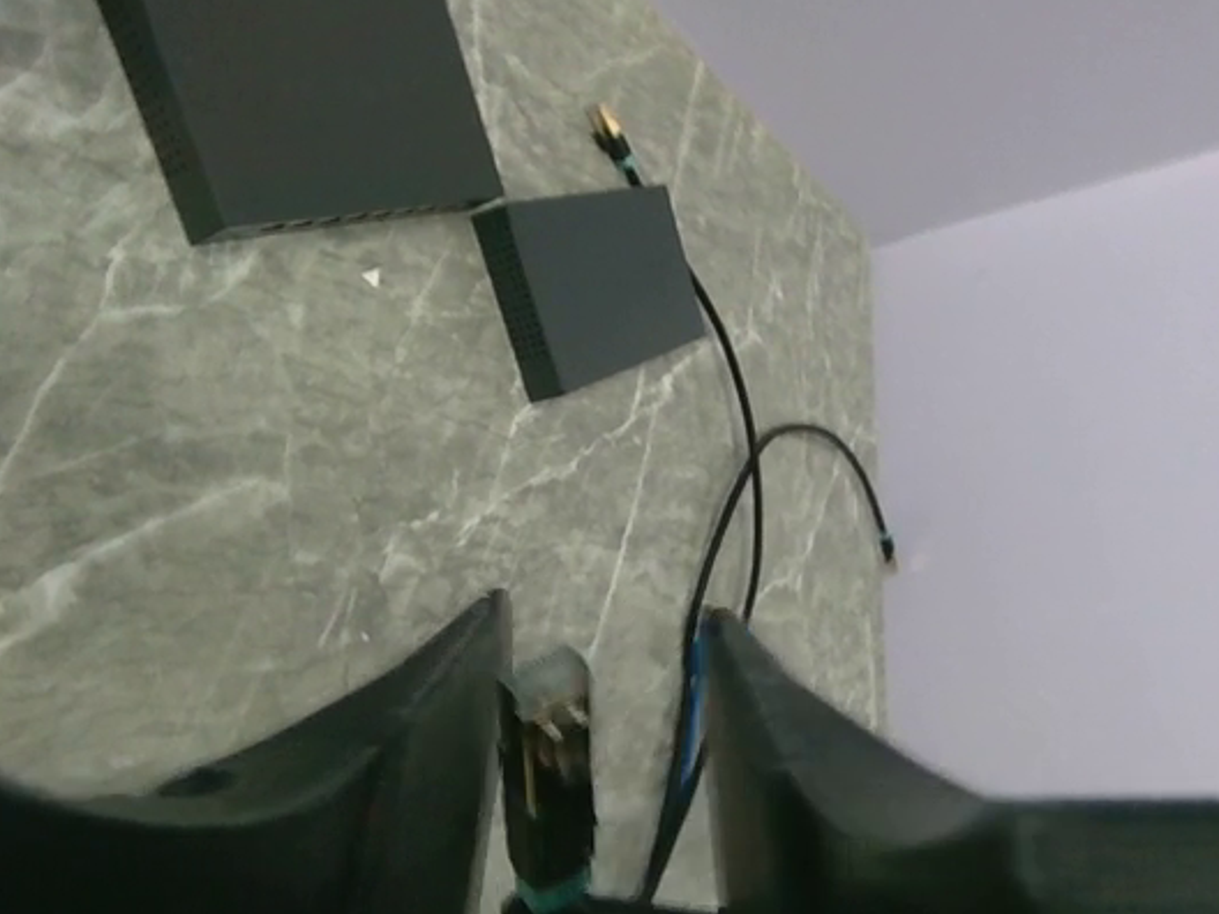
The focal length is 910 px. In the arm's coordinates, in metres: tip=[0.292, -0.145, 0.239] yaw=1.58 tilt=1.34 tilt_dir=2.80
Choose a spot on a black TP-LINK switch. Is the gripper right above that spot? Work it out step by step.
Black TP-LINK switch: pixel (303, 93)
Spot straight below the gripper: (22, 677)
Offset right in the picture ≈ 0.045 m
Offset up in the picture ≈ 0.229 m
Picture right, in the arm's axes = (cos(yaw), sin(yaw)) = (cos(1.58), sin(1.58)) = (-0.009, 1.000)
Picture up, in the arm's axes = (-sin(yaw), cos(yaw)) = (-1.000, -0.009)
Move = offset right · picture right + offset up · picture up = 0.045 · (-0.009, 1.000) + 0.229 · (-1.000, -0.009) = (-0.229, 0.043) m
Target = tip + move = (0.292, -0.145) + (-0.229, 0.043) = (0.063, -0.102) m
Length of the move = √((-0.229)² + 0.043²) = 0.233 m
Lined up (within 0.02 m)? 0.233 ≥ 0.02, so no
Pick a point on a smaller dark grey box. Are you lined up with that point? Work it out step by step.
Smaller dark grey box: pixel (589, 275)
Spot straight below the gripper: (22, 677)
Offset right in the picture ≈ 0.223 m
Offset up in the picture ≈ 0.233 m
Picture right, in the arm's axes = (cos(yaw), sin(yaw)) = (cos(1.58), sin(1.58)) = (-0.009, 1.000)
Picture up, in the arm's axes = (-sin(yaw), cos(yaw)) = (-1.000, -0.009)
Move = offset right · picture right + offset up · picture up = 0.223 · (-0.009, 1.000) + 0.233 · (-1.000, -0.009) = (-0.235, 0.221) m
Target = tip + move = (0.292, -0.145) + (-0.235, 0.221) = (0.057, 0.076) m
Length of the move = √((-0.235)² + 0.221²) = 0.323 m
Lined up (within 0.02 m)? 0.323 ≥ 0.02, so no
